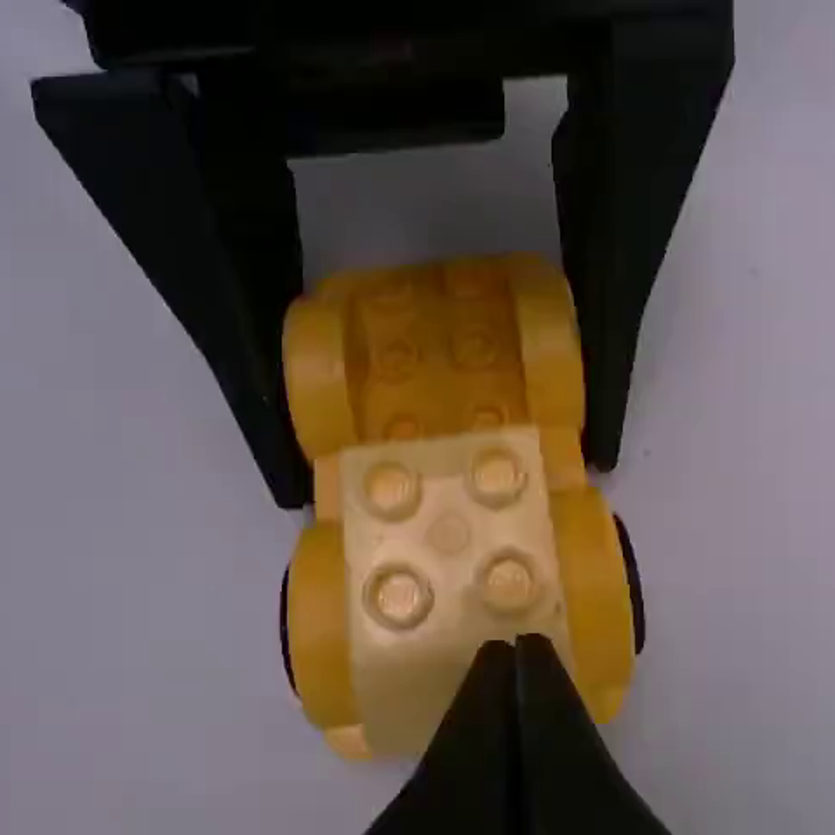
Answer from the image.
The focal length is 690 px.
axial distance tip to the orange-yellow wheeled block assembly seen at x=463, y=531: 0.02 m
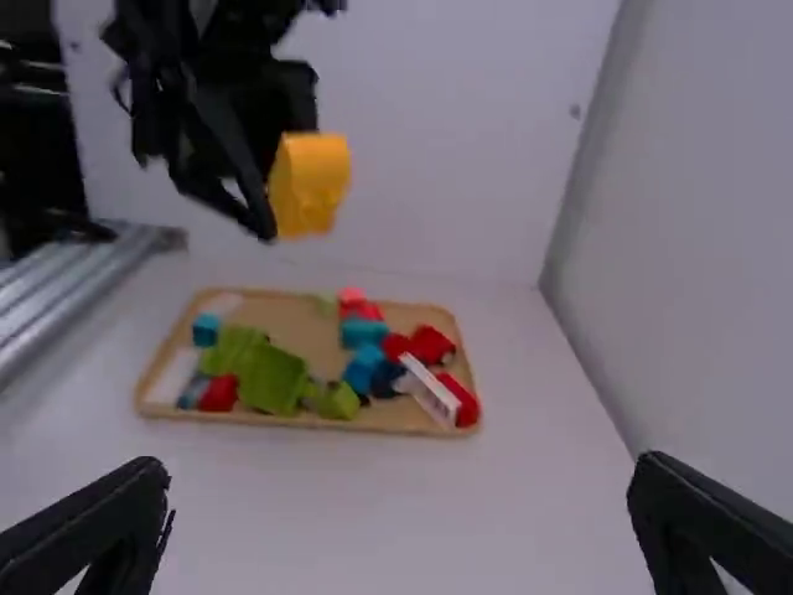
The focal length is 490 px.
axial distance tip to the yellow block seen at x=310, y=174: 0.14 m
